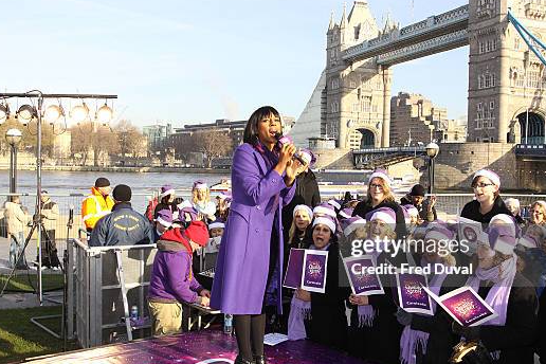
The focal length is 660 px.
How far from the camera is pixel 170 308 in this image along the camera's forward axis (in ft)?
16.8

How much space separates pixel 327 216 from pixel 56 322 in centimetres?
386

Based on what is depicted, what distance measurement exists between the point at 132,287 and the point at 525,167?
53582 mm

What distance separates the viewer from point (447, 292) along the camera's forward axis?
3810 millimetres

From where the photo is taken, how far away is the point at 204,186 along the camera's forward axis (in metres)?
8.43

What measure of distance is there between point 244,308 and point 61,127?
9.20 metres

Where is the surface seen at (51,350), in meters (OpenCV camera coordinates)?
(-2.02, 1.53, 6.00)

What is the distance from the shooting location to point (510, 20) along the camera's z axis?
60.9 meters

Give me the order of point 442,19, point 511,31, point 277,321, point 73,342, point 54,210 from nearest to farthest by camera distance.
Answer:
point 277,321 → point 73,342 → point 54,210 → point 511,31 → point 442,19

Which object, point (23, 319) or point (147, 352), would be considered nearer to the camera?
point (147, 352)

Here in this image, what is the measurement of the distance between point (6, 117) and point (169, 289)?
667cm

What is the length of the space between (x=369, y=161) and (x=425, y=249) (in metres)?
71.0

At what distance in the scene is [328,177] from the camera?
45741 mm

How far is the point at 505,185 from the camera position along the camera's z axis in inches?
2065

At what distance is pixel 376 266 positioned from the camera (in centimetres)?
431

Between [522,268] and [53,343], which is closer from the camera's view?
[522,268]

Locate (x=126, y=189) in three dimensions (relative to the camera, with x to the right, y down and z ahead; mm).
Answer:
(-1446, 79, 6509)

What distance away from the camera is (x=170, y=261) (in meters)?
5.02

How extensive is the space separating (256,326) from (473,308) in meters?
1.15

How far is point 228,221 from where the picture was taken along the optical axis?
3411mm

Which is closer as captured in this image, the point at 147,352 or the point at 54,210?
the point at 147,352

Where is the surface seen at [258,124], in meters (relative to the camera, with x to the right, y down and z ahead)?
(-0.08, -0.30, 3.47)

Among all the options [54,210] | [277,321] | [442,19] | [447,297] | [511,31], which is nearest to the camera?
[447,297]
